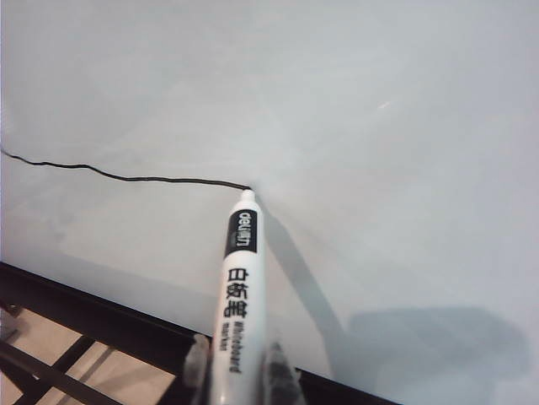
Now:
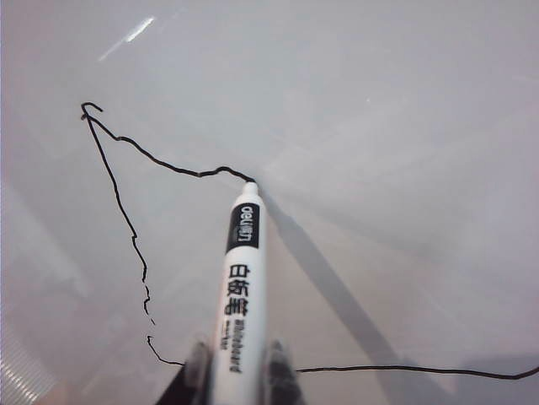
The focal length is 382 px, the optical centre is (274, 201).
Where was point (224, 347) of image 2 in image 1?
on the gripper
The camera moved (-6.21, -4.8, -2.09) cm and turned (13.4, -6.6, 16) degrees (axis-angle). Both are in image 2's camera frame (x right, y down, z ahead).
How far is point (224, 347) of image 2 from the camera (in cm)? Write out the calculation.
Match in image 1: it moves with the camera, so can't triangulate
Estimated depth: about 9.0 cm
